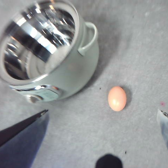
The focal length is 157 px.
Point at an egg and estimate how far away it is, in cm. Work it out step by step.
Position in the image: (117, 98)
Opposite edges: (117, 86), (117, 111)
Span in the image = 111 - 86 = 25 px
Actual span: about 5.7 cm
Distance = focal length * actual span / span in the image = 157 * 5.7 / 25 = 35.8 cm
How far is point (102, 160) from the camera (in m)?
0.351
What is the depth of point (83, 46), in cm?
33.7
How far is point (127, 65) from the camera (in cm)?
41.1
